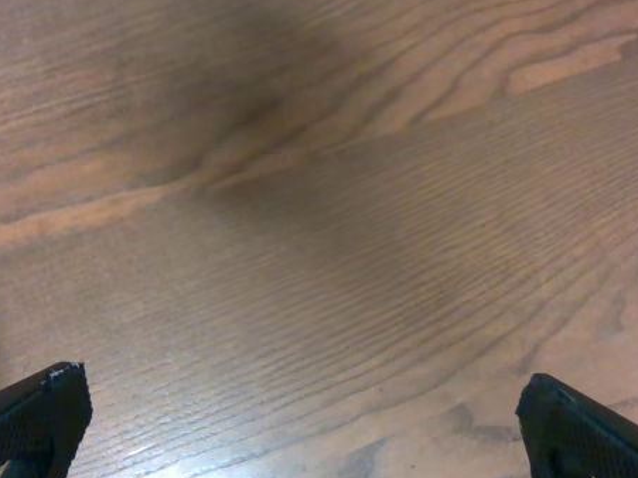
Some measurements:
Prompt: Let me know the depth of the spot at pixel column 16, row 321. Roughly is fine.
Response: roughly 0.26m

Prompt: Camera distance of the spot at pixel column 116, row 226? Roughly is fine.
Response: roughly 0.28m

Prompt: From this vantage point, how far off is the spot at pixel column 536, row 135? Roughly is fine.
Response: roughly 0.33m

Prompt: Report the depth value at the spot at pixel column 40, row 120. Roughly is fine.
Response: roughly 0.28m

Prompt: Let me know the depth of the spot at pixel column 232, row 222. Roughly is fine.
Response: roughly 0.29m

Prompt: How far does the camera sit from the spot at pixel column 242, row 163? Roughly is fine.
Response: roughly 0.30m

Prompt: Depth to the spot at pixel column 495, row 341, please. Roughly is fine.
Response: roughly 0.30m

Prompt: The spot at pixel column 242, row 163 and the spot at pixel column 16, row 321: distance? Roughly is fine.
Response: roughly 0.16m

